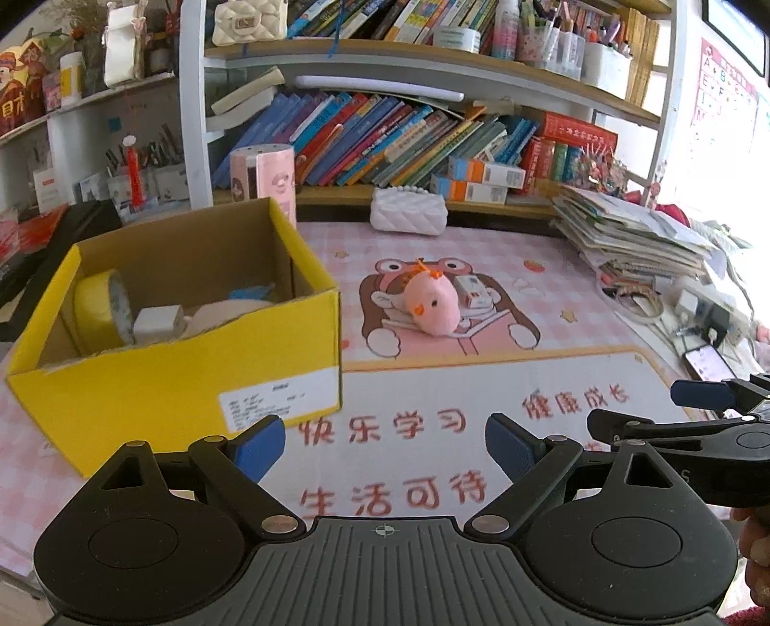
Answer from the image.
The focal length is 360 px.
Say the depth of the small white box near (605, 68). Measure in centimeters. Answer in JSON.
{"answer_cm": 43.9}
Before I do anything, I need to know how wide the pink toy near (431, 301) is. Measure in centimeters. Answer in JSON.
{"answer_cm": 6.5}
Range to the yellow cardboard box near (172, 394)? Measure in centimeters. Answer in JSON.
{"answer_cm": 19.6}
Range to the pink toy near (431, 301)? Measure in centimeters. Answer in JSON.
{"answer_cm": 36.2}
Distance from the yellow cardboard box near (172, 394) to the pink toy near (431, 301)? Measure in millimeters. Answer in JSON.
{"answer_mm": 255}
